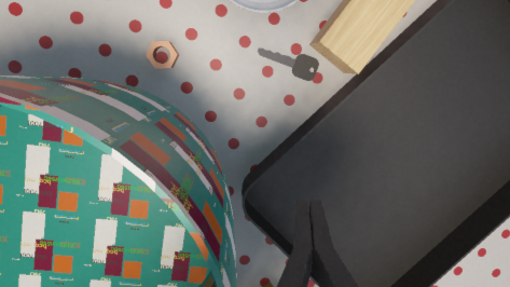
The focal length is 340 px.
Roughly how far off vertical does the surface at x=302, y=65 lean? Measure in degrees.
89°

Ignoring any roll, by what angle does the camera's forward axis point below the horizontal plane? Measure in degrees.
77°

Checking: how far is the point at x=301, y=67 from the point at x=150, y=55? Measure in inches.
4.4 inches

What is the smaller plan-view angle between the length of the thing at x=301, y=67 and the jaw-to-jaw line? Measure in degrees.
21°

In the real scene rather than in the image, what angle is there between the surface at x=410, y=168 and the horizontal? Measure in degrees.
0°

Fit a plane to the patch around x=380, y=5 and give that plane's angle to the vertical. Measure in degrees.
90°

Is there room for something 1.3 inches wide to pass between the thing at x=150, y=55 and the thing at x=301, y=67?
yes

